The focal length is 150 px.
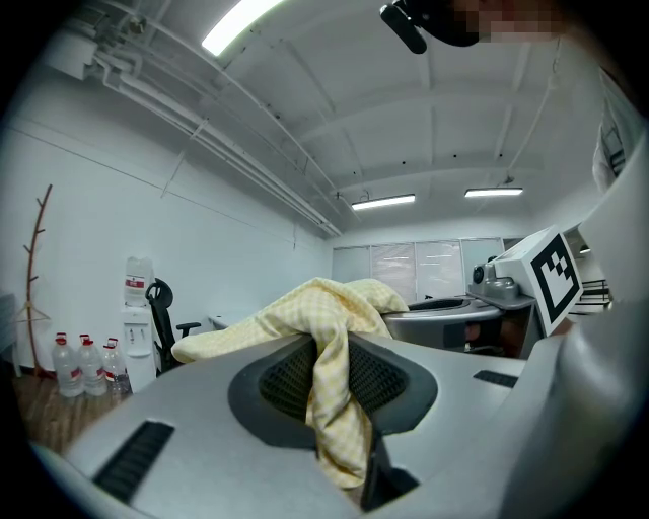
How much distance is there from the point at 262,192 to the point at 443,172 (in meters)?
3.428

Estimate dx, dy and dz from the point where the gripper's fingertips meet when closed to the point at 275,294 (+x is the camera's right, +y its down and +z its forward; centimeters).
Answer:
(-89.1, 59.8, 250.8)

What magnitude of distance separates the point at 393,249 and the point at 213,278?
3.563 metres

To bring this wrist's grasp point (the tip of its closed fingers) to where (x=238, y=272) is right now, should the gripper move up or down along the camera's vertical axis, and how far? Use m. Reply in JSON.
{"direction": "down", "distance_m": 0.151}

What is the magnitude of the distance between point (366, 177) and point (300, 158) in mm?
1409

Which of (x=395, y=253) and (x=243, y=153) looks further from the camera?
(x=395, y=253)

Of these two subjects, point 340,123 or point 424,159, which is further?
point 424,159

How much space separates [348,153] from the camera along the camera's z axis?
100.99 inches

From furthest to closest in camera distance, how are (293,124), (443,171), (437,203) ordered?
(437,203)
(443,171)
(293,124)

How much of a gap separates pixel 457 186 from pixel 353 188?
247.8 centimetres

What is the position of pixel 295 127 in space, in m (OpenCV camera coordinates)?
(-0.485, -2.173, 2.058)

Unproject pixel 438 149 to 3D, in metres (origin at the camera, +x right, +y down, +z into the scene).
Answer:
(2.069, -1.982, 2.054)

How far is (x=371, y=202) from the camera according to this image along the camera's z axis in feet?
8.539

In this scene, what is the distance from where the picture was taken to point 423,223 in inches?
126.94

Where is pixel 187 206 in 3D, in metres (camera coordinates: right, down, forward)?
(-1.643, -0.619, 1.410)

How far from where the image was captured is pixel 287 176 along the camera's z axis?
2.813 m

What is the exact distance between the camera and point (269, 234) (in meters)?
2.589

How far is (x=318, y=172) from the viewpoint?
3078 millimetres

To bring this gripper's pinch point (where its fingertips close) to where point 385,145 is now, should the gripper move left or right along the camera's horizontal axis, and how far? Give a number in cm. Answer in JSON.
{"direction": "right", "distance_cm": 107.7}

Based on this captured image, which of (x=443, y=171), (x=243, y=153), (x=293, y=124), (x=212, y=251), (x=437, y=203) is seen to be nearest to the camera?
(x=243, y=153)

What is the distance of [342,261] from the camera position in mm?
4025

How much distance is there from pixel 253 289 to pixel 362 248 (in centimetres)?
271.7

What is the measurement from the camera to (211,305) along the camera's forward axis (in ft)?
5.381

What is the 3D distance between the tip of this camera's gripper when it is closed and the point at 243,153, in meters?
2.140

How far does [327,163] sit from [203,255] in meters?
2.783

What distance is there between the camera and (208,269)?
1656 mm

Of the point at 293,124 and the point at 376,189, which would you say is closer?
the point at 293,124
